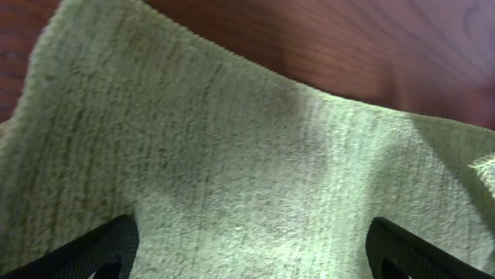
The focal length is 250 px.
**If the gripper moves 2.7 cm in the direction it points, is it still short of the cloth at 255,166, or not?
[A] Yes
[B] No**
[A]

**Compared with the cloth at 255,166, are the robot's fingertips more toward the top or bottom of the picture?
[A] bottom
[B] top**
[A]

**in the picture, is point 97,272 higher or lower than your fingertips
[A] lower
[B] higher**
[A]

